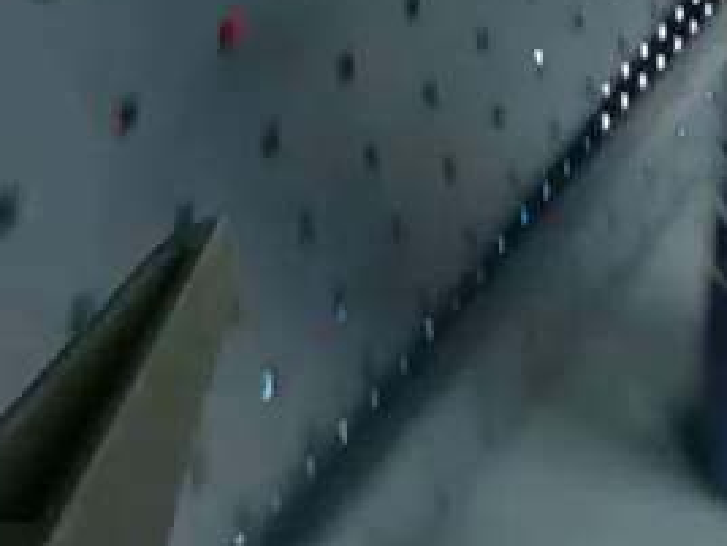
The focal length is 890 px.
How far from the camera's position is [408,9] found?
21.0 cm

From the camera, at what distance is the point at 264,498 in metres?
0.221

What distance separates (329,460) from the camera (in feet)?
0.752

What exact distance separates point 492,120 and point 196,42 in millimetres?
98

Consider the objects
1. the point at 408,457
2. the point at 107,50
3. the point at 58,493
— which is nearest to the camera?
the point at 58,493

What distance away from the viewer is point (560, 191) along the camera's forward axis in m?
0.279

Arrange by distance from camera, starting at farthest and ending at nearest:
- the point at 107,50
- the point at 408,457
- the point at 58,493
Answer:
the point at 408,457, the point at 107,50, the point at 58,493

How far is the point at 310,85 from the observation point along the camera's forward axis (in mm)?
196

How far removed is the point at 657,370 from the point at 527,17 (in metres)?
0.129

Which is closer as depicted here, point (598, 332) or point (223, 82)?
point (223, 82)

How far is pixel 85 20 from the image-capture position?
15.6 centimetres

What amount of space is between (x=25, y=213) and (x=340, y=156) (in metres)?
0.072

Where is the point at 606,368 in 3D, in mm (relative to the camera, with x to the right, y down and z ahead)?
(84, 33, 299)

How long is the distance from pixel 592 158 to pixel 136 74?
16.8cm

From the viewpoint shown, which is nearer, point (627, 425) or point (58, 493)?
point (58, 493)

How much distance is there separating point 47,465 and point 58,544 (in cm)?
1.3

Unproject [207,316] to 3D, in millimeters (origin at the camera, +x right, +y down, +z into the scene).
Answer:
(-19, 6, 118)

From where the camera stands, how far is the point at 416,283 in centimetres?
24.0

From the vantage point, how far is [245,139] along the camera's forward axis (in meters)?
0.188

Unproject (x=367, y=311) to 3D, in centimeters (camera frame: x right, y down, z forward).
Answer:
(0.2, 1.0, 22.9)

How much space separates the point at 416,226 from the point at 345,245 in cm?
2.5

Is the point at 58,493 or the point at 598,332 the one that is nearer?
the point at 58,493

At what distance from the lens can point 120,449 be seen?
0.093 metres
